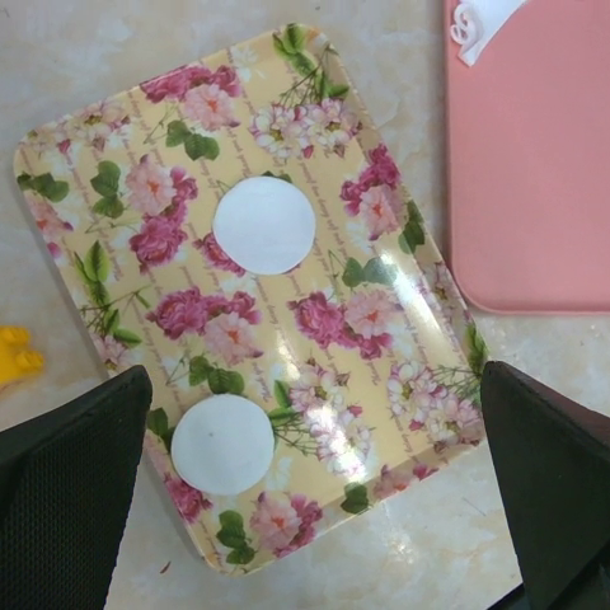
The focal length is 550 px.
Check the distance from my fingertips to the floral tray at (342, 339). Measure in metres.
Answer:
I estimate 0.204 metres.
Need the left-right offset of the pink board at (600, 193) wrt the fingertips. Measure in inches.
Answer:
It comes to 7.7 inches to the right.
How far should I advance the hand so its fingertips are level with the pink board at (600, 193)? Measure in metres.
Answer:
About 0.226 metres.
